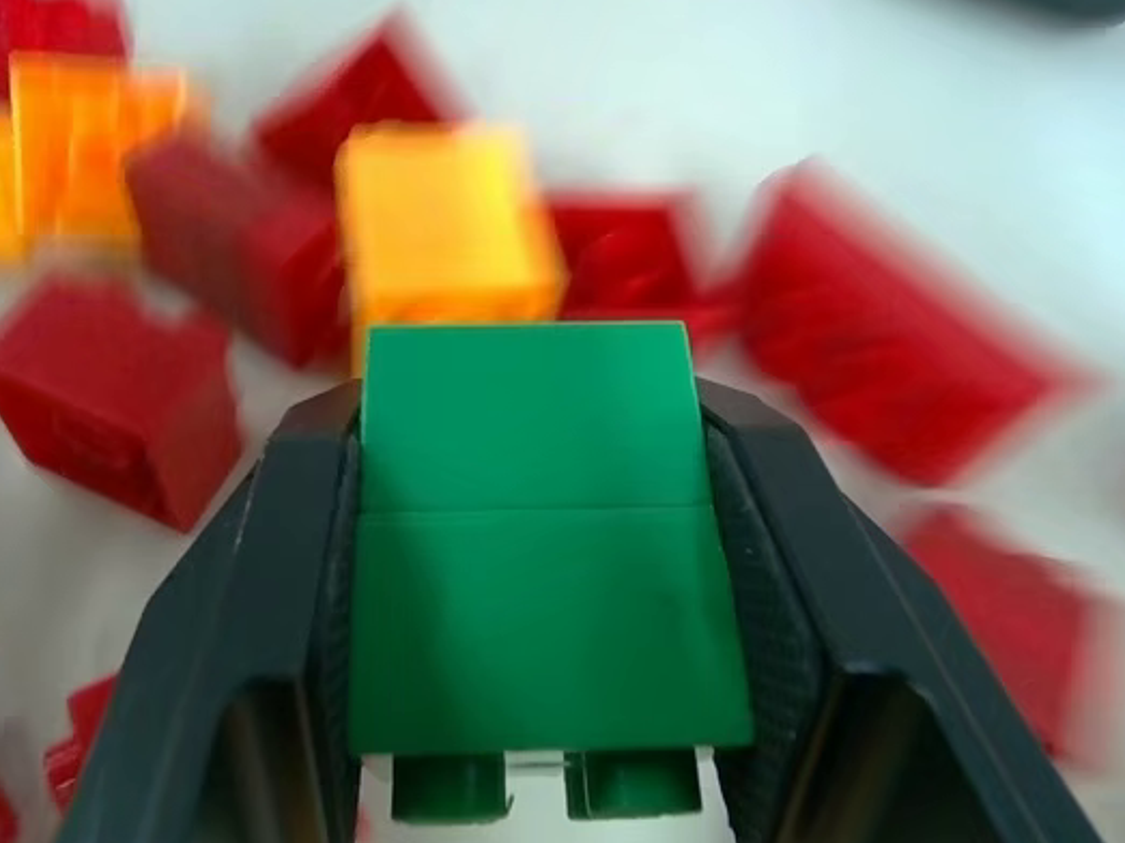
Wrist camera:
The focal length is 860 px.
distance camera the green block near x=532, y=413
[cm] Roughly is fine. 8 cm
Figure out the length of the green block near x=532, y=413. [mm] 32 mm
